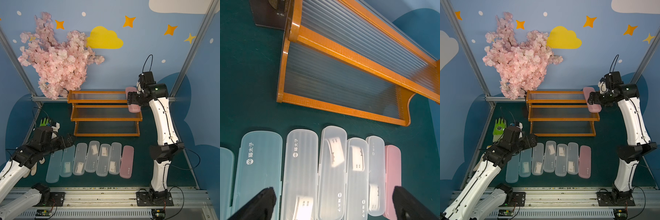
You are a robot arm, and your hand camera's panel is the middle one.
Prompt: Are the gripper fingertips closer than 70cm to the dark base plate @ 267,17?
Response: yes

